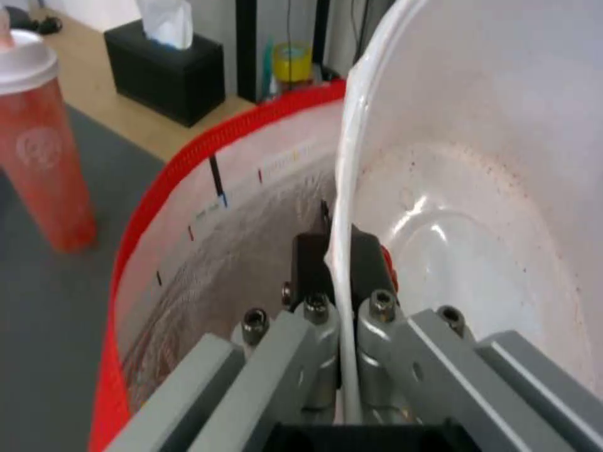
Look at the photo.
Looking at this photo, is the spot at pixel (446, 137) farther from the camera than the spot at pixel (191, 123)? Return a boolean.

false

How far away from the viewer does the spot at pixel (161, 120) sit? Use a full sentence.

The camera is separated from the spot at pixel (161, 120) by 612 mm.

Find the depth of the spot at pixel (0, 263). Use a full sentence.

Relative to the camera, the spot at pixel (0, 263) sits at a depth of 383 mm.

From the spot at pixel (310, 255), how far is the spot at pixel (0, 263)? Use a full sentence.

A string stretched from the spot at pixel (310, 255) to the spot at pixel (0, 263) would measure 469 mm.

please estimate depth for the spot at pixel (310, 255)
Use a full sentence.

Along the camera's viewing axis, the spot at pixel (310, 255) is 119 mm out.

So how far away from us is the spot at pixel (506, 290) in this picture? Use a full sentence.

The spot at pixel (506, 290) appears at a camera distance of 182 mm.

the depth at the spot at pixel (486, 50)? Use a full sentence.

Along the camera's viewing axis, the spot at pixel (486, 50) is 152 mm out.

